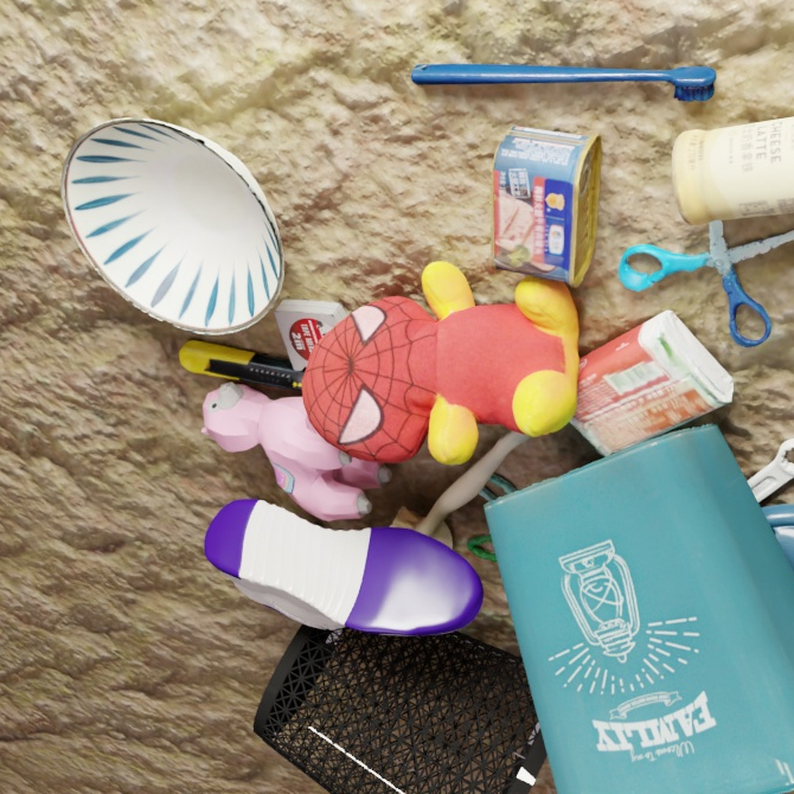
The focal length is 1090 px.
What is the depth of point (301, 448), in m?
0.90
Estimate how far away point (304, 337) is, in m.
0.86
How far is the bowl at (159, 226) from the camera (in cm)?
79.9
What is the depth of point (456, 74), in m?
0.66
